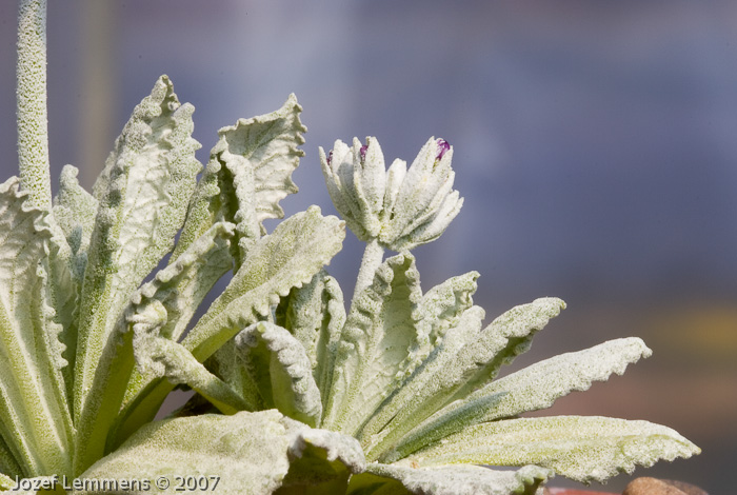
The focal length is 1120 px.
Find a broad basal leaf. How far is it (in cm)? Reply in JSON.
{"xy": [135, 218], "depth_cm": 13.1}
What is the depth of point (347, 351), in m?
0.120
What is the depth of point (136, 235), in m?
0.132
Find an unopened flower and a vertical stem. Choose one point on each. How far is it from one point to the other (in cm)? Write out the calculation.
Unopened flower: at (393, 192), depth ≈ 13.3 cm
Vertical stem: at (369, 266), depth ≈ 13.4 cm
Gap across the image ≈ 0.9 cm
Depth gap = 13.4 − 13.3 = 0.1 cm
Total distance = √(gap across the image² + depth gap²) = √(0.9² + 0.1²) = 0.9 cm
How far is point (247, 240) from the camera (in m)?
0.127
